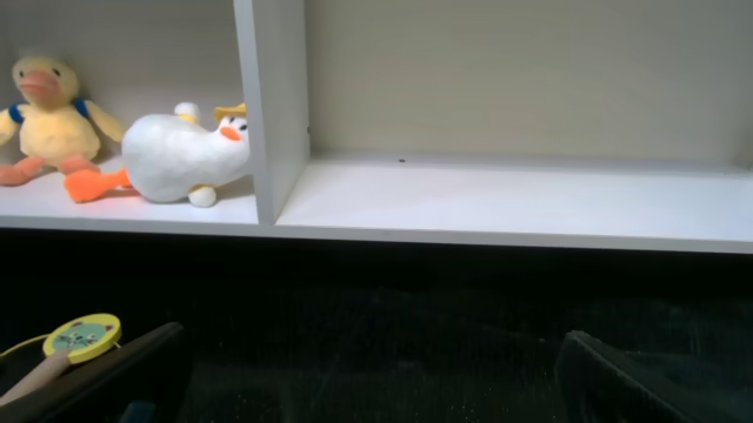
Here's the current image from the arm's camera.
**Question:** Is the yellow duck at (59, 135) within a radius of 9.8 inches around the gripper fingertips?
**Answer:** no

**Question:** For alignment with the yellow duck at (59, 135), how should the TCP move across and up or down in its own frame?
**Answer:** left 12.4 inches; down 1.4 inches

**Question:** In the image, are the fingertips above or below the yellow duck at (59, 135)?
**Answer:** below

